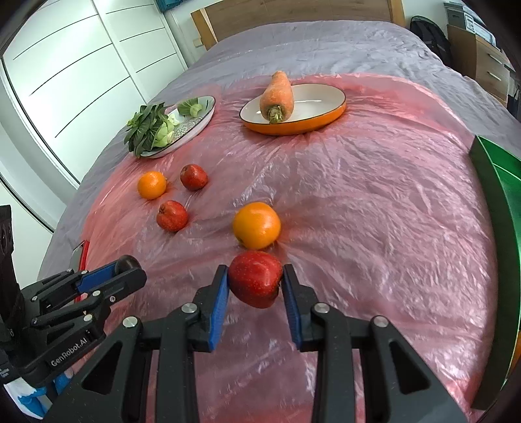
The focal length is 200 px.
- width of the orange at (256,224) in scene: 0.04 meters
- range to the red fruit at (254,272): 0.10 meters
- depth to the red apple at (194,178): 0.22 meters
